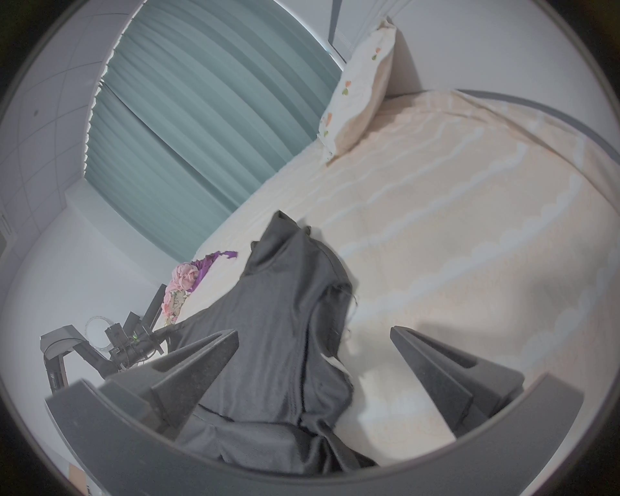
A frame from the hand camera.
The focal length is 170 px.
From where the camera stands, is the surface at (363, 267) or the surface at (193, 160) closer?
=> The surface at (363, 267)
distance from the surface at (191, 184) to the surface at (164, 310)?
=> About 1.396 m
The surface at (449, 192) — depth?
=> About 0.142 m
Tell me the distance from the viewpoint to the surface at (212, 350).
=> About 0.065 m
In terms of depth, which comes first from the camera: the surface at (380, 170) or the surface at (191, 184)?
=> The surface at (380, 170)
